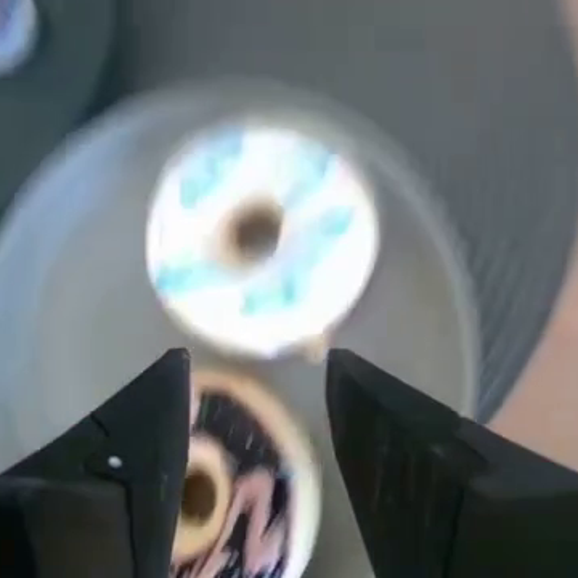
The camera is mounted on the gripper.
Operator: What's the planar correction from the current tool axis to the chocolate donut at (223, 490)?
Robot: The sideways and vertical offset from the gripper's axis to the chocolate donut at (223, 490) is 0.009 m to the left and 0.061 m down.
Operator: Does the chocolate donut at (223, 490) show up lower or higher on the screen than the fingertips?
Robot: In the camera image, the chocolate donut at (223, 490) appears lower than the fingertips.
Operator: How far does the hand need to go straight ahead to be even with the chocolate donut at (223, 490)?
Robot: 0.035 m more.
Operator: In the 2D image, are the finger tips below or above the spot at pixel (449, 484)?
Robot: In the 2D image, the finger tips are above the spot at pixel (449, 484).
